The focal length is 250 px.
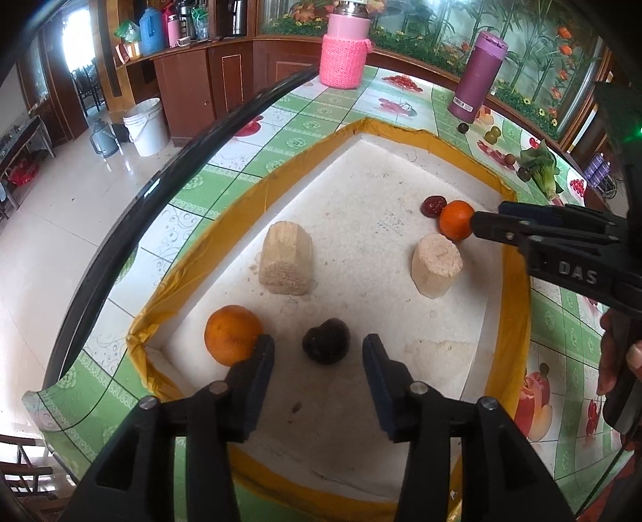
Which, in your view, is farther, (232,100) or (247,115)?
(232,100)

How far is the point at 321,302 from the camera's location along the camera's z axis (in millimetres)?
154

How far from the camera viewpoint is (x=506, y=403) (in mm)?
87

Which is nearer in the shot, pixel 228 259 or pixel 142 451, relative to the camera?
pixel 142 451

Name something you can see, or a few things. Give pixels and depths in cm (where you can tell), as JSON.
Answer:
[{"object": "pink knitted sleeve", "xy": [344, 48]}, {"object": "red date", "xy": [433, 206], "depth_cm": 19.3}, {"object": "purple bottle", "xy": [477, 76]}, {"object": "orange", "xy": [232, 339], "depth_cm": 11.1}, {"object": "dark round fruit", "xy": [326, 341], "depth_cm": 12.5}]

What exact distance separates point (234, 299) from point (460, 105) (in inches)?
20.76

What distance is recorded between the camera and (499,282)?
0.536 ft

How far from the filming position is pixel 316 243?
0.17 m

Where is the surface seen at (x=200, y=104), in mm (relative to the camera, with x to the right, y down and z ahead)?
(-663, -980, 1035)

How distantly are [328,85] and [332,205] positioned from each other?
0.31 meters

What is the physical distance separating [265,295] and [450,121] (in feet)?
1.47

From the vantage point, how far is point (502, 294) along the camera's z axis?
0.15 m

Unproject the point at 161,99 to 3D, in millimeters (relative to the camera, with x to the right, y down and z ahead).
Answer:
(-969, -1105, 1004)

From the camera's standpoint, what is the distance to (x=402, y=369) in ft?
0.29

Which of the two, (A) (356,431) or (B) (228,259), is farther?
(B) (228,259)

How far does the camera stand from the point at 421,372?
137mm

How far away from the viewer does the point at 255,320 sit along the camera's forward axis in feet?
0.40

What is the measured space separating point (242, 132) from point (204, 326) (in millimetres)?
217
